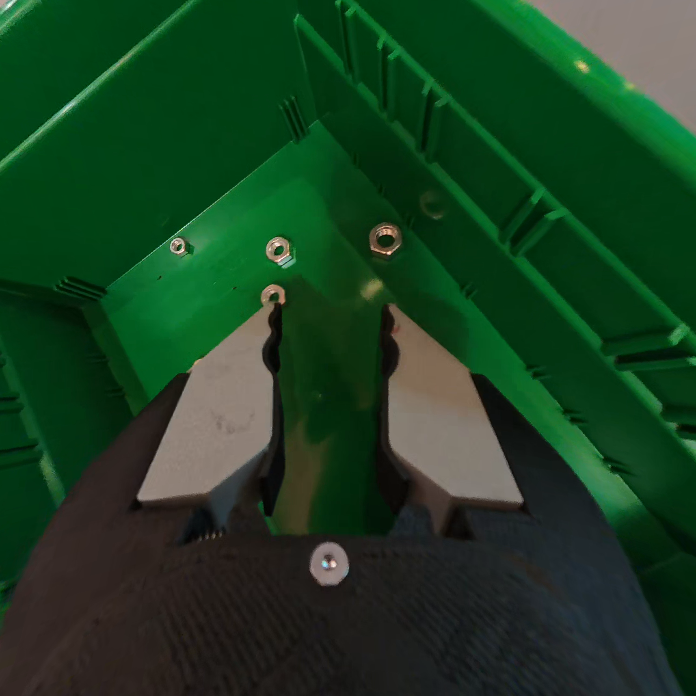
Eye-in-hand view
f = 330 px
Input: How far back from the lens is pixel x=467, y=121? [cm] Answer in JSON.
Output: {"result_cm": 9.3}
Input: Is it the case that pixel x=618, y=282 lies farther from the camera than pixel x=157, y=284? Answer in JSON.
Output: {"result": false}
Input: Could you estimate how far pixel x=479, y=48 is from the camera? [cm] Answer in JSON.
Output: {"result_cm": 7.7}
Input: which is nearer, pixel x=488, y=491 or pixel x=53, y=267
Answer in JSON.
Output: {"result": "pixel x=488, y=491"}
